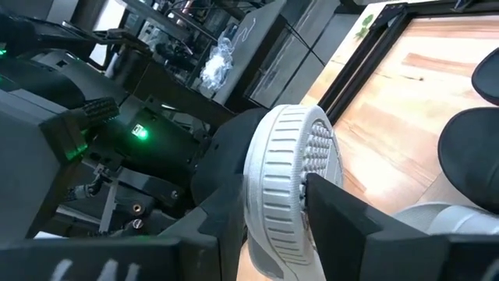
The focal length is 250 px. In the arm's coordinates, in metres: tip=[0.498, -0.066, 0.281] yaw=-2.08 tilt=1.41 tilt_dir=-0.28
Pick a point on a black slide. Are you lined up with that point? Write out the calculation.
Black slide: at (468, 141)
Where the gripper would land if it went straight down: (278, 184)
Offset right in the picture ~ 0.063 m
Offset up in the picture ~ 0.114 m
Picture right, in the arm's axes = (cos(yaw), sin(yaw)) = (cos(-2.08), sin(-2.08)) = (-0.487, -0.873)
Picture up, in the arm's axes = (-sin(yaw), cos(yaw)) = (0.873, -0.487)
Move = offset right * picture right + offset up * picture up = 0.063 * (-0.487, -0.873) + 0.114 * (0.873, -0.487) = (0.069, -0.111) m
Target = tip + move = (0.498, -0.066) + (0.069, -0.111) = (0.567, -0.177) m
Length of the move = sqrt(0.069**2 + (-0.111)**2) = 0.131 m
Lined up (within 0.02 m)? 0.131 >= 0.02, so no
